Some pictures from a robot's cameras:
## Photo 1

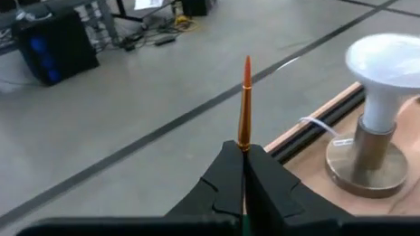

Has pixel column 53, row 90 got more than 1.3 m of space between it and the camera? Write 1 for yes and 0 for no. 1
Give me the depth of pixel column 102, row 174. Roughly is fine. 1.6 m.
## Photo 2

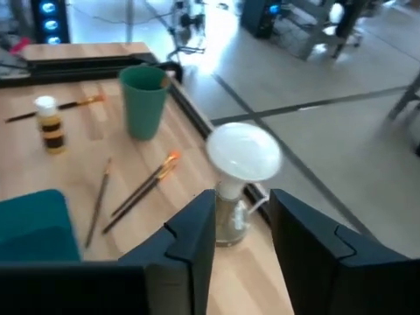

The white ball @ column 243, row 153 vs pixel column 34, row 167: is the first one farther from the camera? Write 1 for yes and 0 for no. 0
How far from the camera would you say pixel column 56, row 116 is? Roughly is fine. 0.5 m.
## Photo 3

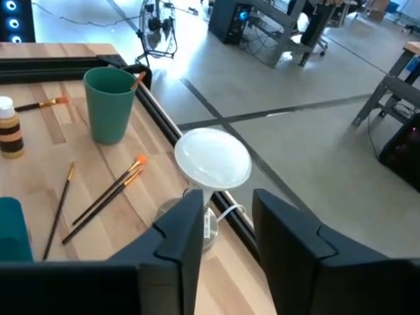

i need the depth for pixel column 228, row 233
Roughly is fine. 0.5 m.
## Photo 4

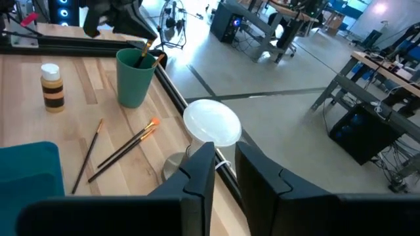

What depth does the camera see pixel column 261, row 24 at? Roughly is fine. 3.2 m.
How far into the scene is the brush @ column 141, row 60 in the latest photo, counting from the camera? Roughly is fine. 0.5 m.
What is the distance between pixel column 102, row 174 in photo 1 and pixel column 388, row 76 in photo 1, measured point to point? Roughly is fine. 1.6 m.
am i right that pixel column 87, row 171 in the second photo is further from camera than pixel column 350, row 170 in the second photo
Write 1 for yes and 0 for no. 0
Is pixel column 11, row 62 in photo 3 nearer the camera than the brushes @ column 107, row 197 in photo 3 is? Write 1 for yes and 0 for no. 0
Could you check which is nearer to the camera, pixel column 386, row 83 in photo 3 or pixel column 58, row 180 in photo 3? Pixel column 58, row 180 in photo 3.
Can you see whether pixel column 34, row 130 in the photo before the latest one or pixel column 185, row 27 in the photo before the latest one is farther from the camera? Pixel column 185, row 27 in the photo before the latest one.
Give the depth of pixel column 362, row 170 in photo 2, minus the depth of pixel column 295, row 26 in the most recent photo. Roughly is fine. -1.3 m.
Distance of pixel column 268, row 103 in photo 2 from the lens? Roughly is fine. 2.4 m.
